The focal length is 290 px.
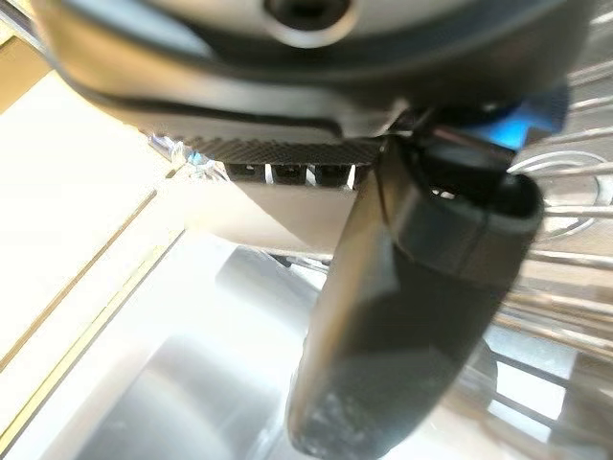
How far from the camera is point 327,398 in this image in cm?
7.9

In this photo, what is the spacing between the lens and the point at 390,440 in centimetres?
8.6

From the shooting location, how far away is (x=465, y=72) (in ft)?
0.143

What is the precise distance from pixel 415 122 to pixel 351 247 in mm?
28

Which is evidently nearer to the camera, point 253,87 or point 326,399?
point 253,87

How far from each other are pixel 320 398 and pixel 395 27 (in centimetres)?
8.3

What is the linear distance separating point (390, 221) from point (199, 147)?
5.4cm

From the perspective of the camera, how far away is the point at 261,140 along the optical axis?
0.231 ft

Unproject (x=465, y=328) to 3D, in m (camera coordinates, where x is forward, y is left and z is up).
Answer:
(0.061, -0.031, -0.018)

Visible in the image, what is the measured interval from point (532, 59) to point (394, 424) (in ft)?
0.285

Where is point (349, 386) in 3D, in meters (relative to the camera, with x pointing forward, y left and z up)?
(0.075, -0.007, -0.037)

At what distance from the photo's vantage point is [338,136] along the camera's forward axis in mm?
63

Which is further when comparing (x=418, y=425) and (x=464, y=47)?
(x=418, y=425)

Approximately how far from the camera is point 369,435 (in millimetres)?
85

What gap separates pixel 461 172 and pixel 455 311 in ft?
0.091

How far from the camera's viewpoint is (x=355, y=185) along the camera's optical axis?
9.8cm

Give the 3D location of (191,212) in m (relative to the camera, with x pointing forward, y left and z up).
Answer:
(0.129, 0.057, 0.014)

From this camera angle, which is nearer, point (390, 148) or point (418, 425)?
point (390, 148)

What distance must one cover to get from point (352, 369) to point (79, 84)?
0.081 meters

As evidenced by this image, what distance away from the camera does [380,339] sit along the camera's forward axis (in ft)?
0.215

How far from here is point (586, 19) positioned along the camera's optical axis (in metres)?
0.041
